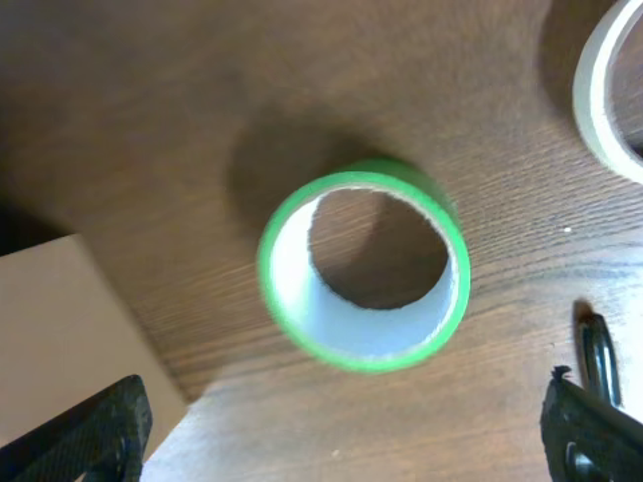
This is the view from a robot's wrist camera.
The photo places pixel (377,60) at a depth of 8.0 inches.
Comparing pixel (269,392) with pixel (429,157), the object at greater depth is pixel (269,392).
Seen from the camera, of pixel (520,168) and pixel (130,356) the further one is pixel (130,356).
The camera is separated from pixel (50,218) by 10.8 inches.
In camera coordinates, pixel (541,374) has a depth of 8.9 inches.
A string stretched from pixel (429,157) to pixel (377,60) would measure 2.0 inches.
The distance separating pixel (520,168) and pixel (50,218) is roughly 10.7 inches.
